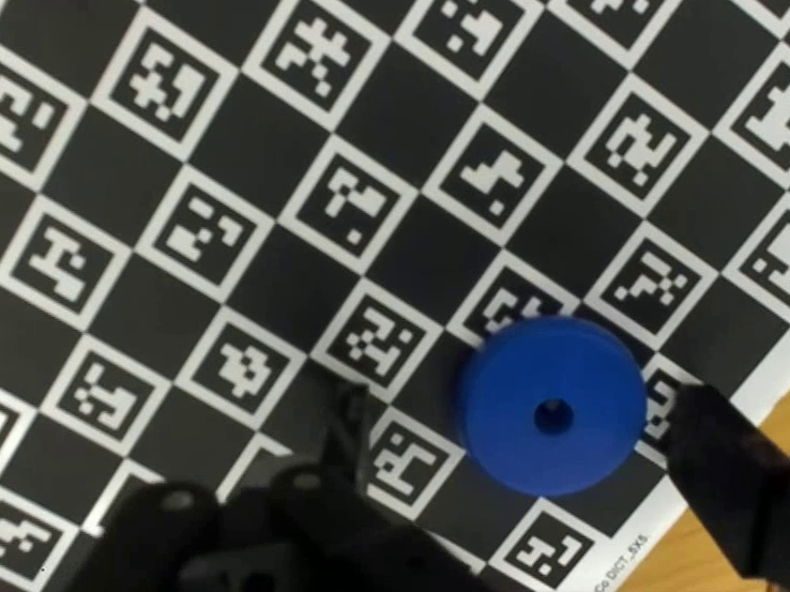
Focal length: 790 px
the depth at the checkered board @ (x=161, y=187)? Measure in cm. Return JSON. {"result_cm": 14.9}
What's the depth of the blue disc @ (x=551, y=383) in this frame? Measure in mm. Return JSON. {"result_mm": 153}
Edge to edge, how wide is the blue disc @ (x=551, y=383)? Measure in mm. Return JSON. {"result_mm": 37}
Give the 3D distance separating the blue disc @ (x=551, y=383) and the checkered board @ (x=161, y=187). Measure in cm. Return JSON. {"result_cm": 8.4}
